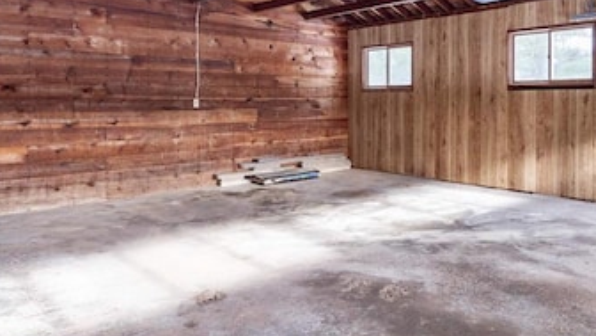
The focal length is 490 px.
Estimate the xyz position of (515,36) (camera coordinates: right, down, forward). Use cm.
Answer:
(320, -192, 657)

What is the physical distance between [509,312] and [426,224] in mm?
2150

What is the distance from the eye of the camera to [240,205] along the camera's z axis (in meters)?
6.38

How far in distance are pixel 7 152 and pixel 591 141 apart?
23.6 ft

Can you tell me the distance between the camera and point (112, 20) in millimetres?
6842

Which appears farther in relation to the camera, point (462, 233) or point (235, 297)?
point (462, 233)

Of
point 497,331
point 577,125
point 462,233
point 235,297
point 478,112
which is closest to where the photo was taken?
point 497,331

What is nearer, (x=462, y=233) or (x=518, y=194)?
(x=462, y=233)

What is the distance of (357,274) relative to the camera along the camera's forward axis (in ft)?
12.1

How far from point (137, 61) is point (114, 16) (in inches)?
25.5

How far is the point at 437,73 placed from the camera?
7.76 metres

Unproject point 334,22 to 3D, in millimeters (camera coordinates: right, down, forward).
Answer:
(704, -2757, 8960)

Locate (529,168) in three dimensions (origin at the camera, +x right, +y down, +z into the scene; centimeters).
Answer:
(333, 2, 658)

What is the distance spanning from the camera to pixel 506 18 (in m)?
6.60

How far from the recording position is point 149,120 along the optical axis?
7.29 meters

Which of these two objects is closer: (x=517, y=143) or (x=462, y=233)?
(x=462, y=233)

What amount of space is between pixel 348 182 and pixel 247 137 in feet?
5.97

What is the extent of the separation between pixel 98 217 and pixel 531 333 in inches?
190

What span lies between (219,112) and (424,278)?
16.8 ft

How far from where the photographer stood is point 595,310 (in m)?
2.88

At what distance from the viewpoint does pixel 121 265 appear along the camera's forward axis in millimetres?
4222

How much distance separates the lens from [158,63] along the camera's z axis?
7235 millimetres

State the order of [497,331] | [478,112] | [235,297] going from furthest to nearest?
[478,112]
[235,297]
[497,331]
